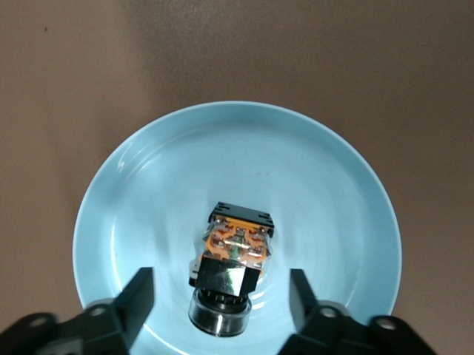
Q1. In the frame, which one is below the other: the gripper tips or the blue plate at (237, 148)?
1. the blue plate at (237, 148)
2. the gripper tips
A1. 2

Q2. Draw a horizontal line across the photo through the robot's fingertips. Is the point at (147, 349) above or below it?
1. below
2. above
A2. 1

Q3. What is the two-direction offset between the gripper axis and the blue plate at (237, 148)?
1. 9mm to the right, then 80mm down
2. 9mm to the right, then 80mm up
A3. 2

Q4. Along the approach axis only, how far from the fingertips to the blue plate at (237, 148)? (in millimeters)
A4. 5mm

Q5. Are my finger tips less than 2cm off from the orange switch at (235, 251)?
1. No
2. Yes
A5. 1

